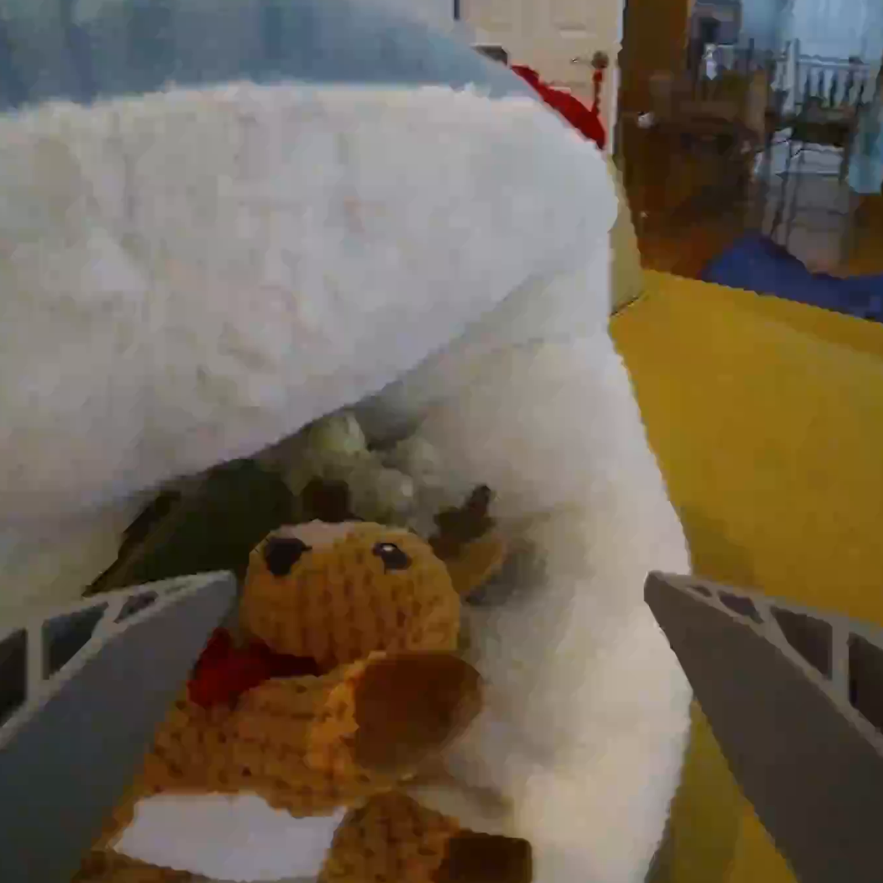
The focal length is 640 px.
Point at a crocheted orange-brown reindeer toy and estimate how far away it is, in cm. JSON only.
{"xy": [283, 757], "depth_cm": 14.9}
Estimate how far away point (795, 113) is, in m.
2.879
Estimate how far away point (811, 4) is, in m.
3.896
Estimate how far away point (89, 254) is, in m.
0.128
